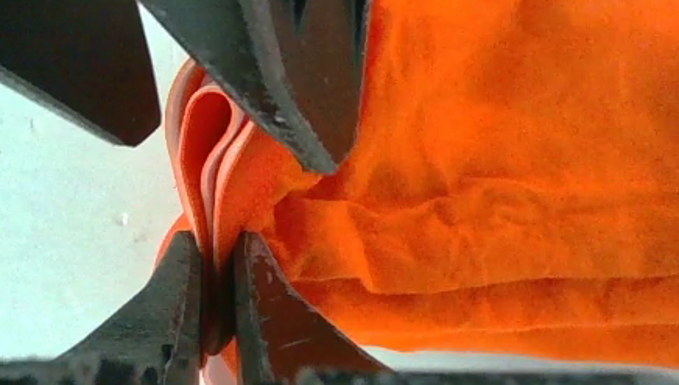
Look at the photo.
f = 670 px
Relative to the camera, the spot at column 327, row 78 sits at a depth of 9.9 cm.
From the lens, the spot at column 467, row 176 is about 17.6 cm away.
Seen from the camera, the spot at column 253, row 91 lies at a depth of 8.5 cm.
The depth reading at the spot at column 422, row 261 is 16.9 cm.
